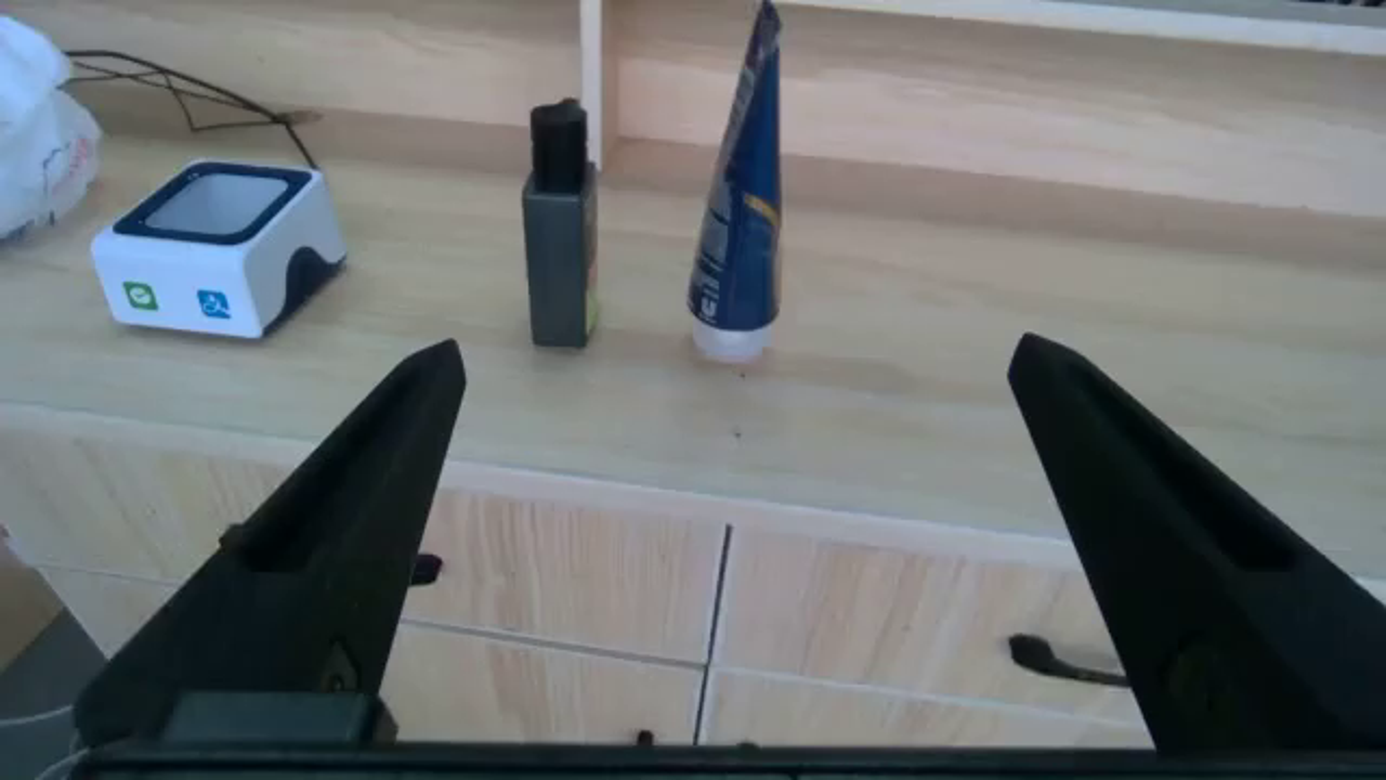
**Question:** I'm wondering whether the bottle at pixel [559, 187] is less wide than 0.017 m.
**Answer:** no

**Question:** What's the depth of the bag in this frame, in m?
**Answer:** Depth: 0.50 m.

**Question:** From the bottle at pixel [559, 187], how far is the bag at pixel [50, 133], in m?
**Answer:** Roughly 0.41 m.

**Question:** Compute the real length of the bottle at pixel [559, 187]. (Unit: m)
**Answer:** I'd say 0.14 m.

